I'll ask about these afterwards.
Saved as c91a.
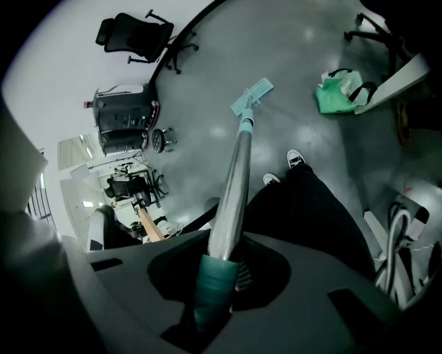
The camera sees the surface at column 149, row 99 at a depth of 4.3 ft.
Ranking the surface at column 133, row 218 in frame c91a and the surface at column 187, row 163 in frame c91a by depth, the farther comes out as the surface at column 133, row 218 in frame c91a.
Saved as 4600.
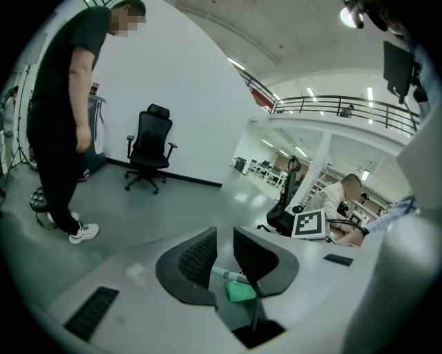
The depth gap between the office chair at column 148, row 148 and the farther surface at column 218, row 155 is 2.5 ft.
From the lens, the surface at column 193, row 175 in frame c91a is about 4.5 ft away.
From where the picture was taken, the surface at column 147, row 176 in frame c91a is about 8.4 ft away.
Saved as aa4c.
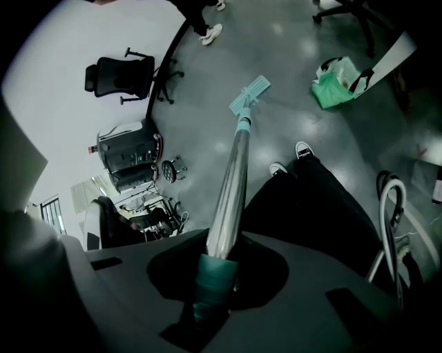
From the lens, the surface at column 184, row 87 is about 3.4 ft away.
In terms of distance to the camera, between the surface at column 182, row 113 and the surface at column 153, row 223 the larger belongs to the surface at column 153, row 223.
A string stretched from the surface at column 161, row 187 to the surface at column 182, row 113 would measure 6.4 ft.
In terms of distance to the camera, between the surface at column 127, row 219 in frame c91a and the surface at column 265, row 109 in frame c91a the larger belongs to the surface at column 127, row 219 in frame c91a.
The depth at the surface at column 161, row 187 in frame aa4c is 8.1 ft.
